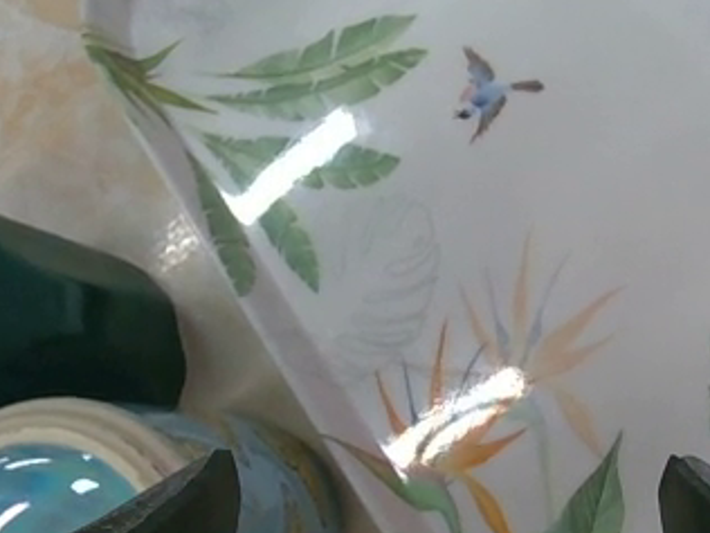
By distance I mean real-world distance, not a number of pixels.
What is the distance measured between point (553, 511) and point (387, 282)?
0.10 meters

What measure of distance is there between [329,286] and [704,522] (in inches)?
8.08

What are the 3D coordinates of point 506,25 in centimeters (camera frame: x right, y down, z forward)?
(5.4, -8.4, 31.3)

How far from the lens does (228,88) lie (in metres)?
0.34

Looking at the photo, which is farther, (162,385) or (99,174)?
(99,174)

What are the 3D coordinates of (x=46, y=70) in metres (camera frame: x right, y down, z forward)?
(-0.116, -0.073, 0.360)

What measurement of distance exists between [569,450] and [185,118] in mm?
183

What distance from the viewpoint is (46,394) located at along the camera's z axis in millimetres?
251

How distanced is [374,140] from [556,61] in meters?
0.07

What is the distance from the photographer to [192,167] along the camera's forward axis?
33.0 centimetres

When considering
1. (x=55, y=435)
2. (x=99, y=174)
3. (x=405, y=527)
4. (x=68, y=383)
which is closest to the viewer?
(x=55, y=435)

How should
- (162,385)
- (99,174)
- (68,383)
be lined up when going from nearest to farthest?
(68,383)
(162,385)
(99,174)

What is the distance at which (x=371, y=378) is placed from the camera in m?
0.30

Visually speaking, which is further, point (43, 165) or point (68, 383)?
point (43, 165)

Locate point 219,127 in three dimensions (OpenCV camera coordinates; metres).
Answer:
(-0.048, -0.050, 0.334)

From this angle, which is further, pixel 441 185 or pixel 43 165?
pixel 43 165

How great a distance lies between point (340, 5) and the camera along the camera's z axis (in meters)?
0.33

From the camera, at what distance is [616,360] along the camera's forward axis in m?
0.28

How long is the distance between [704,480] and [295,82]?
0.786 ft

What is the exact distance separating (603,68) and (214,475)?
0.725 ft

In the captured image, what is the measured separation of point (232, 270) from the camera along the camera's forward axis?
30.6 centimetres

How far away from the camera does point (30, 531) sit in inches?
7.99

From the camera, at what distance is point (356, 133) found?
1.048 ft
